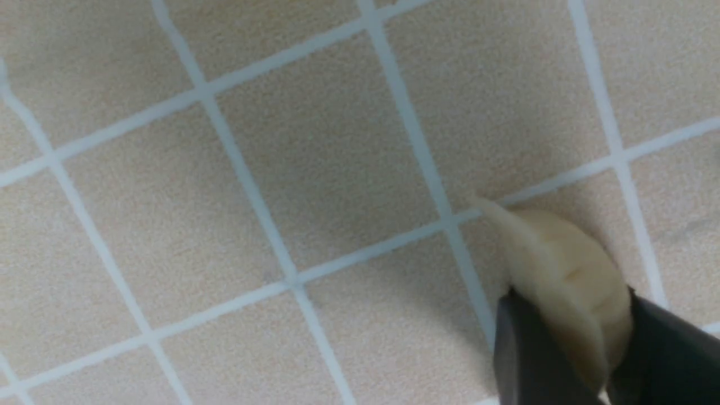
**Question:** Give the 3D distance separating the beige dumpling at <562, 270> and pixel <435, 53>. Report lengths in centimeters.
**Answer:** Roughly 5.5 cm in a straight line.

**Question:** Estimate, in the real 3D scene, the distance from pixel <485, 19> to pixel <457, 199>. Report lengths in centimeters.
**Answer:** They're about 4.1 cm apart.

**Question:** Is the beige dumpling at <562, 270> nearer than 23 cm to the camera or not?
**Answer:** yep

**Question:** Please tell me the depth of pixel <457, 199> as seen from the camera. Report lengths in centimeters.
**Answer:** About 12.4 cm from the camera.

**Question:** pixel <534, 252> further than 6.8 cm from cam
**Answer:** yep

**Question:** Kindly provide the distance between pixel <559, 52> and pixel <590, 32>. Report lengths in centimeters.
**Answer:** Looks like 0.8 cm.

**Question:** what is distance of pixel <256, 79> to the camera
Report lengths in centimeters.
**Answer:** I'd estimate 11.9 cm.

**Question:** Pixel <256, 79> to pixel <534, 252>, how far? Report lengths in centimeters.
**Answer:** About 7.5 cm.

